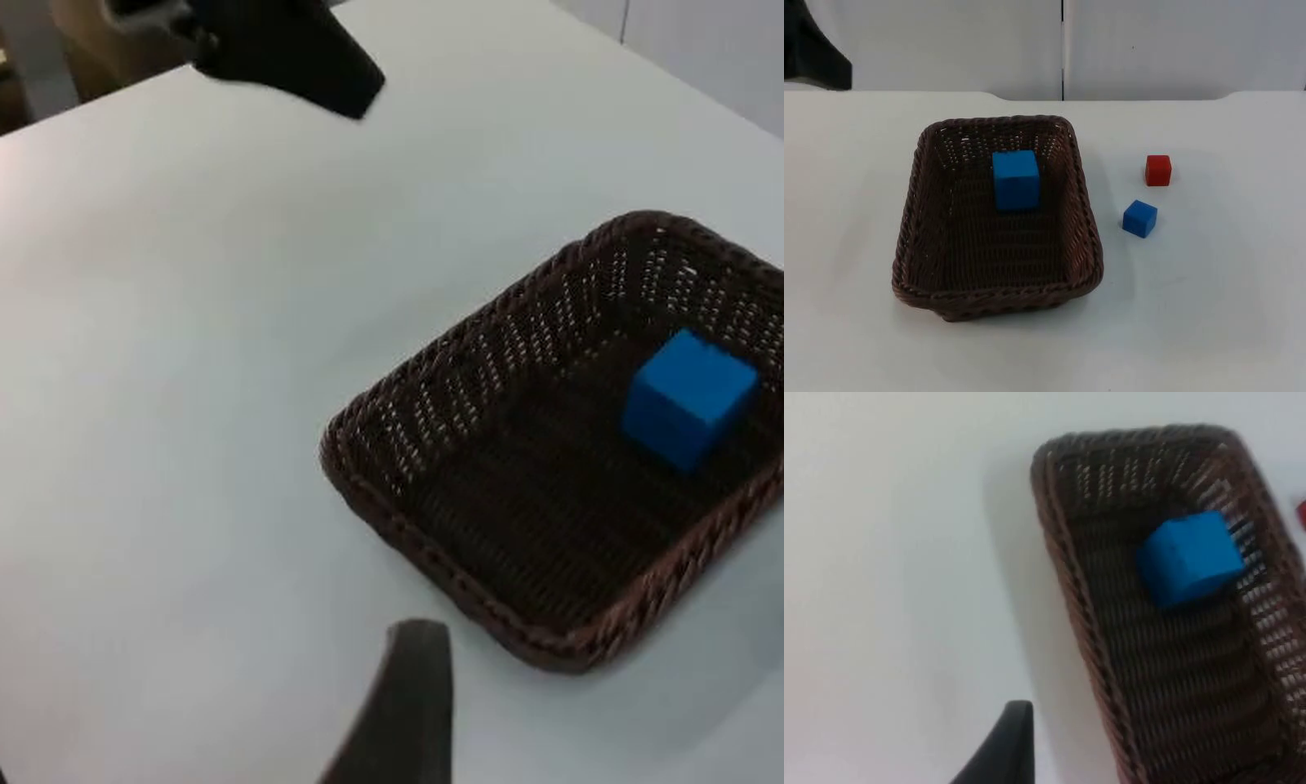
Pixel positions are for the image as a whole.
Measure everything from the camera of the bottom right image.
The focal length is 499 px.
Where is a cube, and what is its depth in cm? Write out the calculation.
Pixel: (1190, 558)
Edge pixels: (1142, 582), (1231, 535)
Size in pixels = √((1231 - 1142)² + (582 - 535)²) = 101 px
Real size ≈ 7.4 cm
Depth = focal length · real size / size in pixels = 499 · 7.4 / 101 = 36.6 cm
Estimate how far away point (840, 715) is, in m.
0.325
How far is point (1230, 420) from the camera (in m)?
0.510
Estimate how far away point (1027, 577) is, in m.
0.391
